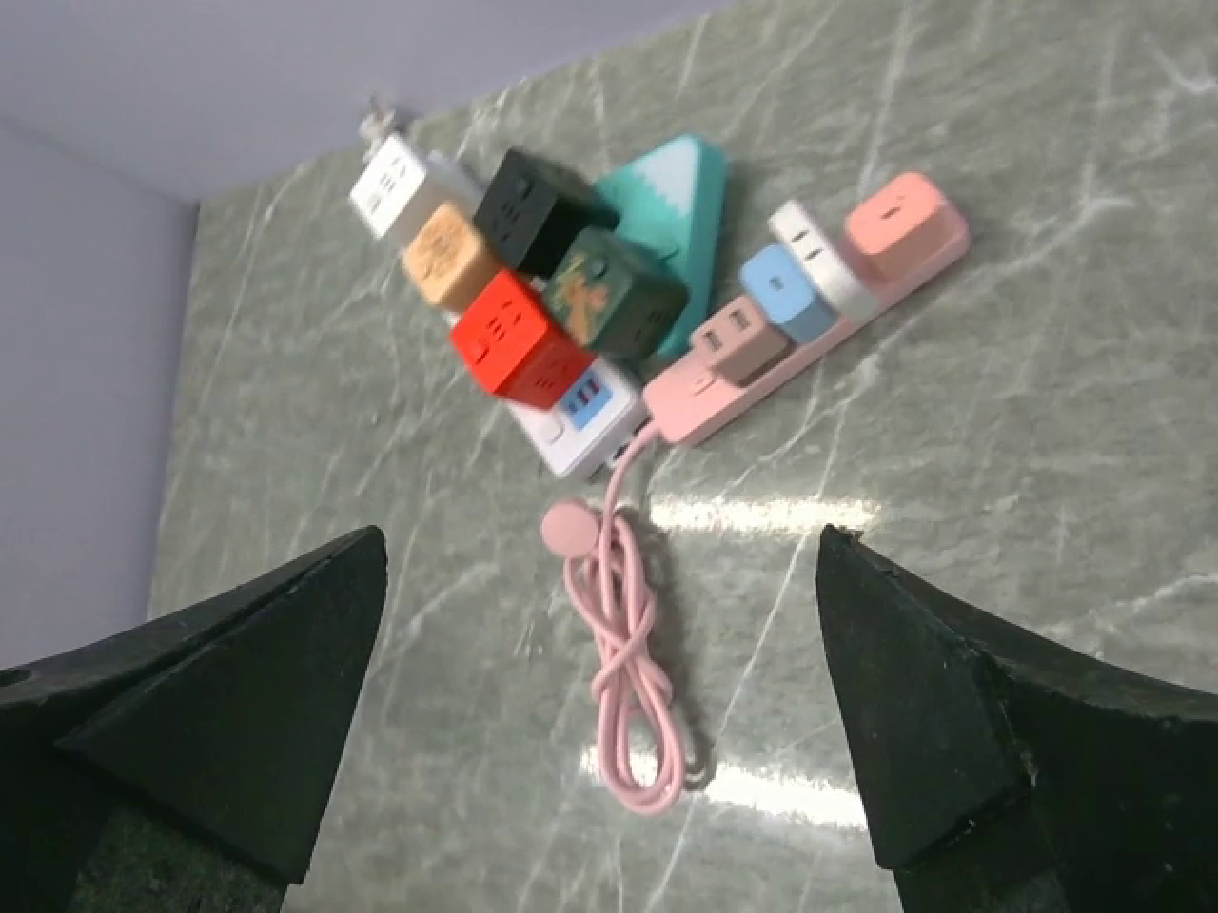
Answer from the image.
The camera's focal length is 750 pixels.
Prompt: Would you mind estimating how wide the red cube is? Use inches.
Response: 3.1 inches

